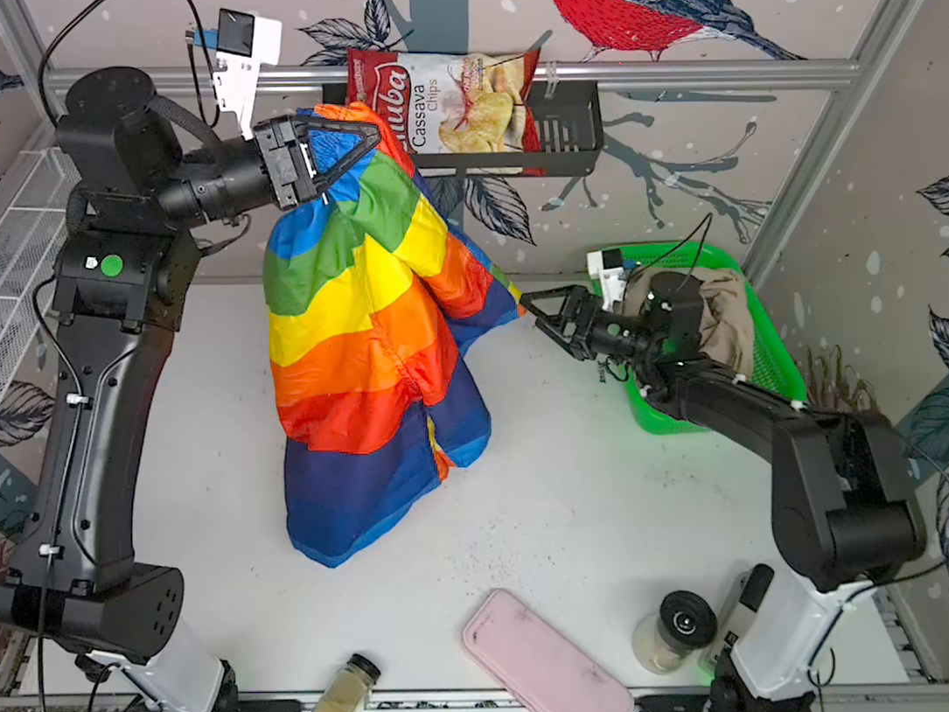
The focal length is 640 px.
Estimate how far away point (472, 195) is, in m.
1.173
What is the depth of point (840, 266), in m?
1.021
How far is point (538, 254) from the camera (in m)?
1.258
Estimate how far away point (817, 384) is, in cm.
109.0
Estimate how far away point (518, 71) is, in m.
0.887
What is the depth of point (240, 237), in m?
0.528
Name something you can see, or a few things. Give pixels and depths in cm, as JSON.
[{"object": "spice jar black lid", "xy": [349, 690], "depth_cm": 75.1}, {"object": "pink rectangular case", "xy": [558, 683], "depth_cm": 75.6}]
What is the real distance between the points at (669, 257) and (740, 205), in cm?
43.4
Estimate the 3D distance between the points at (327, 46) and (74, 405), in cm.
72.4
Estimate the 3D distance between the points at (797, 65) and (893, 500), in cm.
73.8
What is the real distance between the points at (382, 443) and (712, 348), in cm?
62.3
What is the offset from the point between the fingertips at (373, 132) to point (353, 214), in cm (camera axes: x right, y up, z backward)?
-1.8, -6.7, -1.1
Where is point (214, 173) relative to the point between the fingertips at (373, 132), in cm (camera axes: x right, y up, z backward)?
-11.7, -4.8, 5.5
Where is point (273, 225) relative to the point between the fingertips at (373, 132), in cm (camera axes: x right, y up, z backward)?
-11.1, -5.9, -11.6
